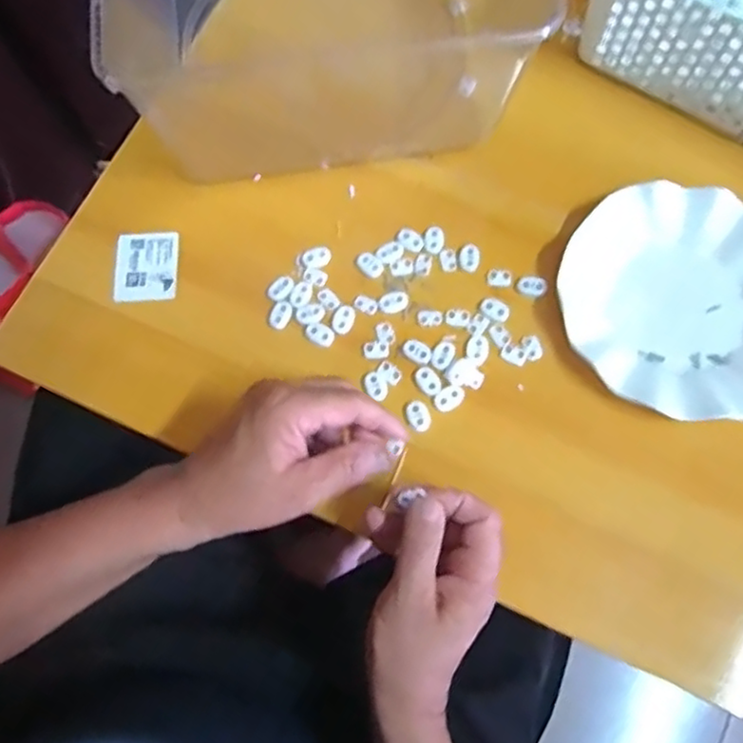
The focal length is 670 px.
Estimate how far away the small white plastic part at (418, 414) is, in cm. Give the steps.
Edges: (418, 400), (418, 432)
Physical size ≈ 2.4 cm
Size in pixels = 432 - 400 = 32 px
Distance from the camera = focal length * physical size / size in pixels = 670 * 2.4 / 32 = 50.2 cm
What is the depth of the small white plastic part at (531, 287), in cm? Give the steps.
Edges: (515, 287), (547, 287)
Physical size ≈ 2.5 cm
Size in pixels = 547 - 515 = 32 px
Distance from the camera = focal length * physical size / size in pixels = 670 * 2.5 / 32 = 52.3 cm
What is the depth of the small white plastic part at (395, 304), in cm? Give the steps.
Edges: (378, 302), (409, 302)
Physical size ≈ 2.4 cm
Size in pixels = 409 - 378 = 31 px
Distance from the camera = focal length * physical size / size in pixels = 670 * 2.4 / 31 = 51.9 cm
